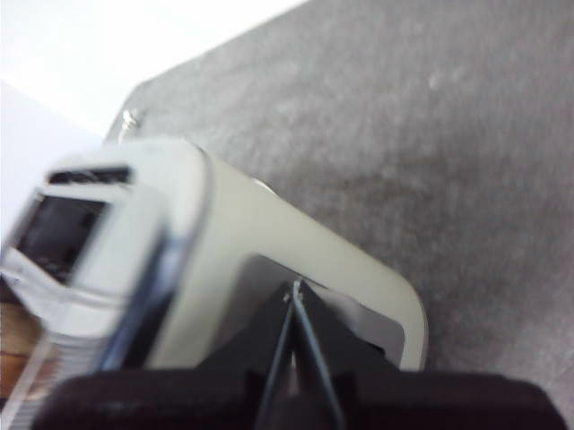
### depth from camera for the spot at (298, 213)
About 172 mm.

### closer to camera: the spot at (224, 271) or the spot at (151, 35)?
The spot at (224, 271).

### which of the spot at (43, 119) and the spot at (468, 200) does the camera see from farther away
The spot at (43, 119).

### Guess how far the spot at (181, 18) is from the lens.
About 697 mm.

### distance from camera to the spot at (281, 392)?
About 98 mm.

### Determine the distance from the spot at (224, 271) to the spot at (43, 119).
About 1389 mm.

